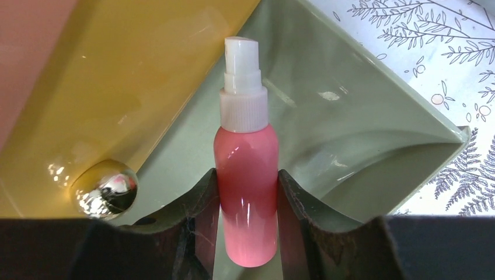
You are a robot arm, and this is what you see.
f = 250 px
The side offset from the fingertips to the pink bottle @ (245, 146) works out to 0.1 cm left.
